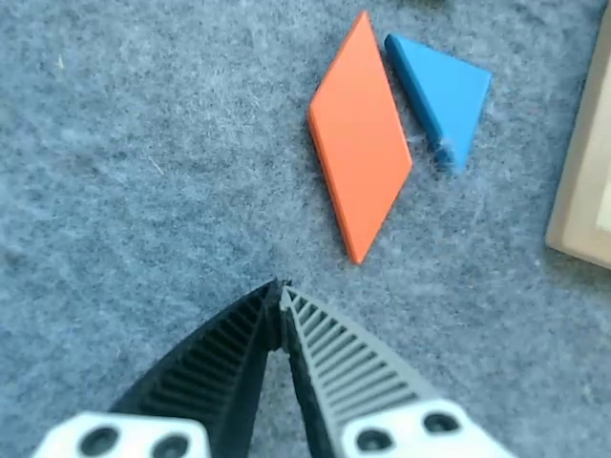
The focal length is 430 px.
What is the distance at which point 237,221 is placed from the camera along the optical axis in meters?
0.13

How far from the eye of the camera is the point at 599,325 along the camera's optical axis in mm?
138

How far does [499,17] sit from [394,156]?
0.06m

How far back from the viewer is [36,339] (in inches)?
4.87

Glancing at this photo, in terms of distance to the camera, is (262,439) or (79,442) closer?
(79,442)

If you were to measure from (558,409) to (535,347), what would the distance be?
2.2 centimetres

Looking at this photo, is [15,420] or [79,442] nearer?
[79,442]

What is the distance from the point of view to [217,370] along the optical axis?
0.09 m

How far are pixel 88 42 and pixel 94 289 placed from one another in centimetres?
7.3

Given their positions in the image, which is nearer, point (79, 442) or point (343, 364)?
point (79, 442)

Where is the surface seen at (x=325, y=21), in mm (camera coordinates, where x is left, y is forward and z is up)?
(-6, 135, 65)

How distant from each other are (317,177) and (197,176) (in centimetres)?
3.6

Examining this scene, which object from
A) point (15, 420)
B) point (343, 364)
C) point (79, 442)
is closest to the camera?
point (79, 442)

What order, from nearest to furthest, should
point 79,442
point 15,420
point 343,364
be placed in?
point 79,442
point 343,364
point 15,420

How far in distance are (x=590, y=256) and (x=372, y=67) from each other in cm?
8.9

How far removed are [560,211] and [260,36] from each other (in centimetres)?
10.9

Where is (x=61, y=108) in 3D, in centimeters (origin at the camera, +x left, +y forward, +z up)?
(7.1, 12.6, 3.6)

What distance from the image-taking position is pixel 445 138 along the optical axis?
0.426 feet

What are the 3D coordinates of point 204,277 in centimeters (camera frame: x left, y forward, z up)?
(3.0, 12.9, -1.4)

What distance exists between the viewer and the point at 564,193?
0.455ft

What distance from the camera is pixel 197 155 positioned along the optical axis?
5.09 inches

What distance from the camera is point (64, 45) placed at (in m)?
0.13

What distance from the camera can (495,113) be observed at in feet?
0.46
